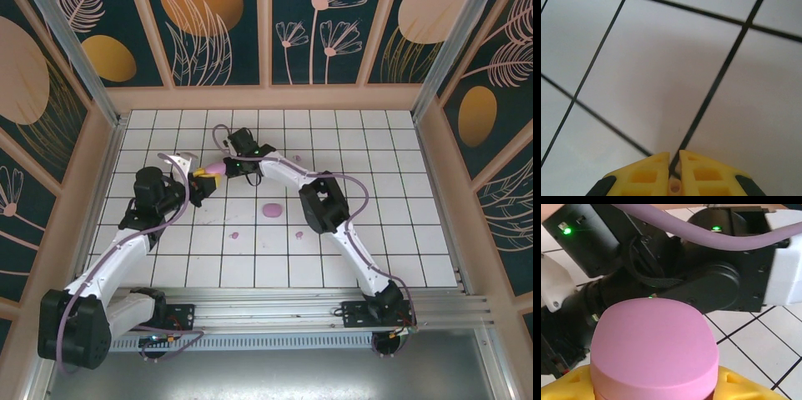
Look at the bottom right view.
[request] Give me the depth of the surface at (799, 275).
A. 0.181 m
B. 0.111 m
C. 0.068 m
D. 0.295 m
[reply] A
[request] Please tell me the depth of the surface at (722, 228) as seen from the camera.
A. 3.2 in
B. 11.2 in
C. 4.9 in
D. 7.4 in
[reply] D
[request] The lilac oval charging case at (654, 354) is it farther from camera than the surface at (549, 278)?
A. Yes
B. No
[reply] B
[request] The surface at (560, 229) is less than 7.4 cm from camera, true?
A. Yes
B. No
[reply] B
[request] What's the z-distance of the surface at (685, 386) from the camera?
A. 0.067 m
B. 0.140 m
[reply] A
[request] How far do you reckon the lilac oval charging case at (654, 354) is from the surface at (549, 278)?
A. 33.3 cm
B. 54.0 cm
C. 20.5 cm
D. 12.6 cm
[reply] C
